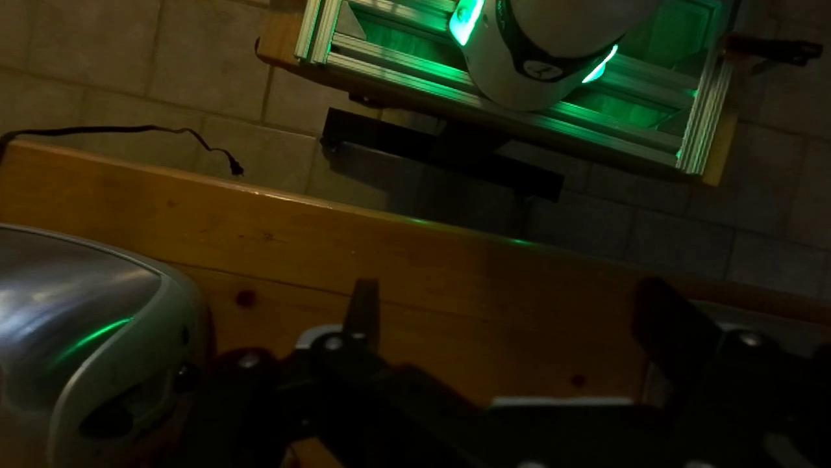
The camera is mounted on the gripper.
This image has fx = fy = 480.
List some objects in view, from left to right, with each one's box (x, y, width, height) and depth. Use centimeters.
- aluminum profile frame: [295, 0, 437, 175]; 55.9 cm
- white object: [450, 0, 212, 111]; 39.4 cm
- black clamp: [725, 34, 99, 40]; 54.5 cm

